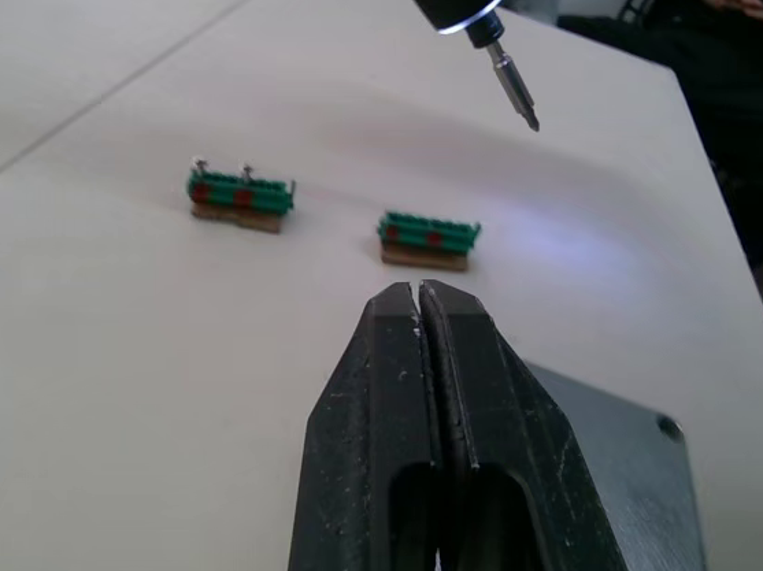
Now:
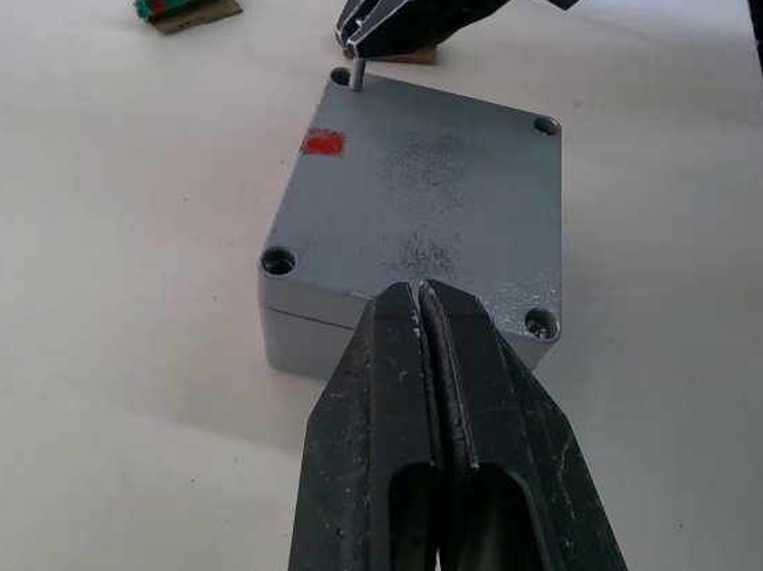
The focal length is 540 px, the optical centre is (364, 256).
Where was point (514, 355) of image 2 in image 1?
on the gripper
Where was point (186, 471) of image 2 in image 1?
out of view
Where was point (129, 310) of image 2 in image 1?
[162, 559]
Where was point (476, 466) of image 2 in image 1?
on the gripper
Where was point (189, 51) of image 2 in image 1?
[227, 248]
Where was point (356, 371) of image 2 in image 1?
on the gripper
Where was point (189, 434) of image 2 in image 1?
out of view
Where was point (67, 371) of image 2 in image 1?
out of view
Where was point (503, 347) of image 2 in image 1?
on the gripper
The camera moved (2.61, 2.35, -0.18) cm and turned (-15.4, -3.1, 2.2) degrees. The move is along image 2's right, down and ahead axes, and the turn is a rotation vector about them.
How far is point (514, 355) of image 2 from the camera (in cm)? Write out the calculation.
Same point in image 1: it moves with the camera, so can't triangulate
Depth ≈ 7.5 cm
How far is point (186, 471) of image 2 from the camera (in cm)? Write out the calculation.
Same point in image 1: out of view, so can't triangulate
Depth ≈ 13.0 cm
